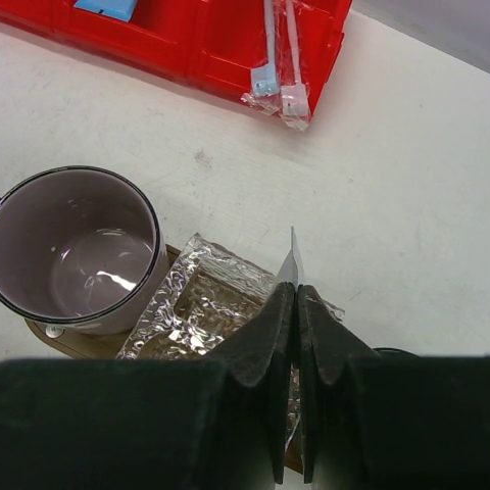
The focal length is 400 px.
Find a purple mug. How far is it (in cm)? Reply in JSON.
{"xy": [74, 257], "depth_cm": 28.6}
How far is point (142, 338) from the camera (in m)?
0.209
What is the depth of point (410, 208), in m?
0.393
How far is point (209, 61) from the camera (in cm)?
35.4
